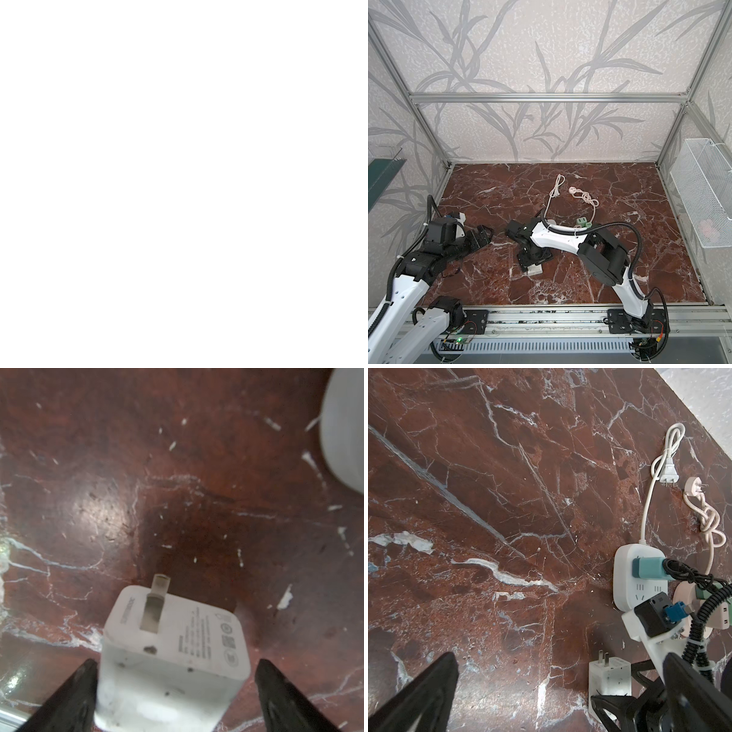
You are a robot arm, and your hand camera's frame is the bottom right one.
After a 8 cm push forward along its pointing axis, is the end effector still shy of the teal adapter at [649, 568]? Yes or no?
Yes

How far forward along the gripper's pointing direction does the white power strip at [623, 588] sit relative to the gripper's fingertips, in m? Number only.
0.174

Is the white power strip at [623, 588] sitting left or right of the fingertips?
right

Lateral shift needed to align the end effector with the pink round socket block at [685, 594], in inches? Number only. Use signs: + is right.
9.0

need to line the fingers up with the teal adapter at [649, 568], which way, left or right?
right

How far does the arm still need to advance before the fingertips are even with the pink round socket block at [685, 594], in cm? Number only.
23.5

